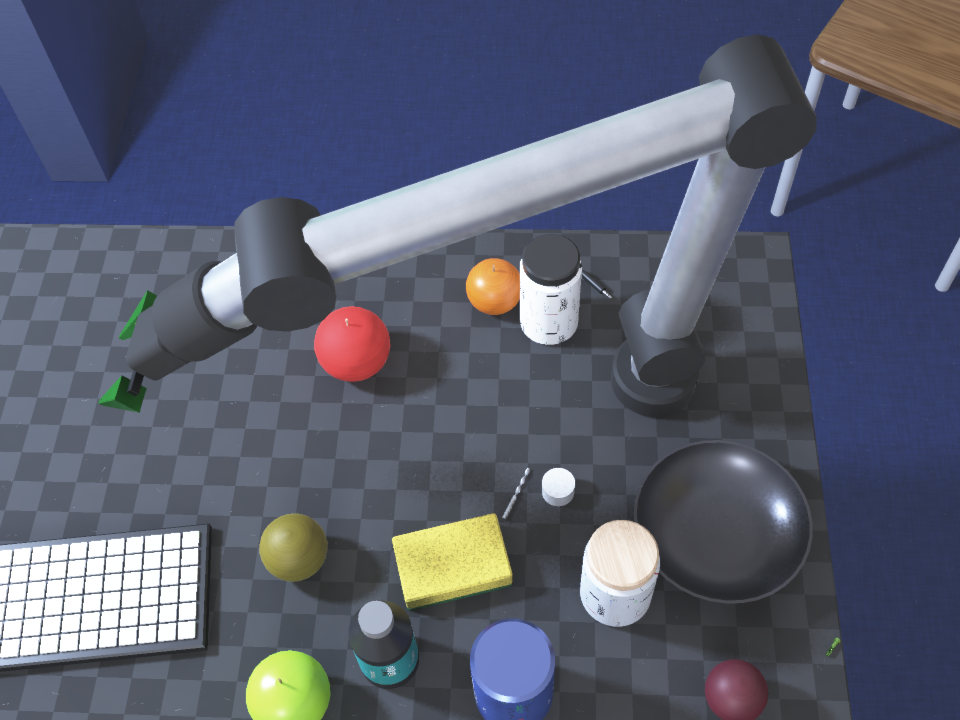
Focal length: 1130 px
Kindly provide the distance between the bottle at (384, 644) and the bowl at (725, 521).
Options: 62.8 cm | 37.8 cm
37.8 cm
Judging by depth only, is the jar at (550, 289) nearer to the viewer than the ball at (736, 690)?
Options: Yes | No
No
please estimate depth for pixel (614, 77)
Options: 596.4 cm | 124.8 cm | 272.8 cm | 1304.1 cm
272.8 cm
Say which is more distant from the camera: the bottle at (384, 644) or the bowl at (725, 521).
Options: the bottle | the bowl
the bowl
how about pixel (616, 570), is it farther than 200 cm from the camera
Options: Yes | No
No
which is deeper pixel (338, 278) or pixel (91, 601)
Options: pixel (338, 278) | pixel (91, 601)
pixel (91, 601)
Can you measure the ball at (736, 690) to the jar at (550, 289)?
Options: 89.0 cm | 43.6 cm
43.6 cm
